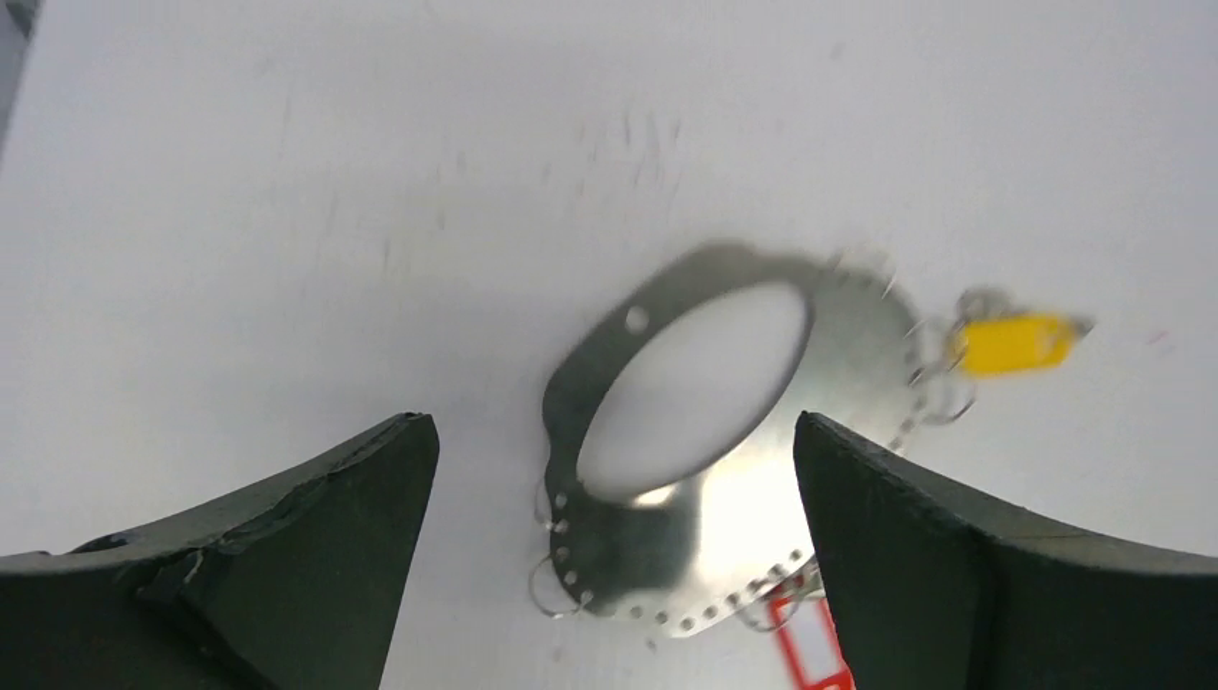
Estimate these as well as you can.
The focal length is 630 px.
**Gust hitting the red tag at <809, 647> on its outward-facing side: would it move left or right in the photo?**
left

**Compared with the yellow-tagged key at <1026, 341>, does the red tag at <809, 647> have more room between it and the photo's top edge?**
yes

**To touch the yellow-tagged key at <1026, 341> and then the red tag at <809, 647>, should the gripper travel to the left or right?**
left

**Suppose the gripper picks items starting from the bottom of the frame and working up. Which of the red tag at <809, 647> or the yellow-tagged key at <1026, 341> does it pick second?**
the yellow-tagged key

